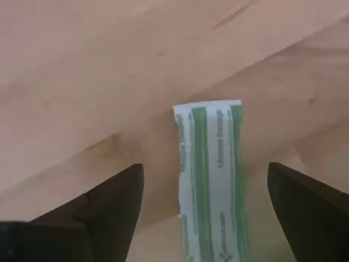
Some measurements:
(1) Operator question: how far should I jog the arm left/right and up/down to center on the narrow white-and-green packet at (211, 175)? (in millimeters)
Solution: Needs 2 mm to the right and 7 mm down to point at the narrow white-and-green packet at (211, 175).
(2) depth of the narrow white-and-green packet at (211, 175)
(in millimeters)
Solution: It's roughly 121 mm from the lens.
